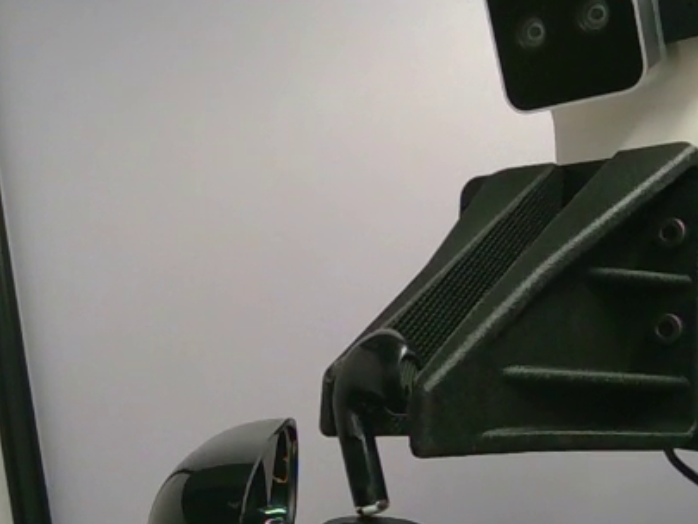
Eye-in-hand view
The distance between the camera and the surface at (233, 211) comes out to 0.77m.
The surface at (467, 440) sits 0.13m from the camera.
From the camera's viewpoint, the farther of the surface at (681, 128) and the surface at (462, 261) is the surface at (681, 128).
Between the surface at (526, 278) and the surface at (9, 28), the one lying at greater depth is the surface at (9, 28).
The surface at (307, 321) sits 0.74m from the camera.
